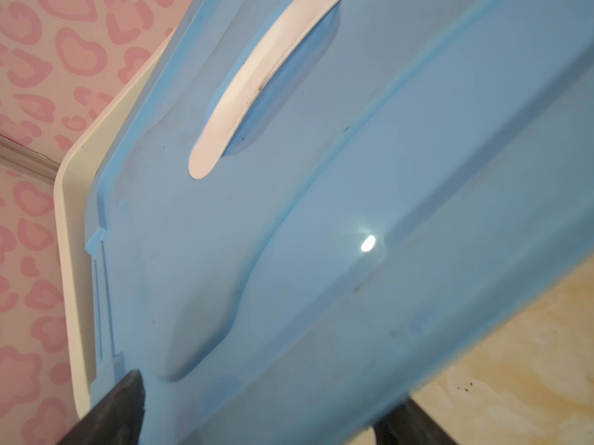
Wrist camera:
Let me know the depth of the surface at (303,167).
0.101m
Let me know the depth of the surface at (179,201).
0.144m
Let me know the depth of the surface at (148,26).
0.410m
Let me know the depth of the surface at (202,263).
0.117m
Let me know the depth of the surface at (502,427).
0.221m
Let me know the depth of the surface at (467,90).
0.076m
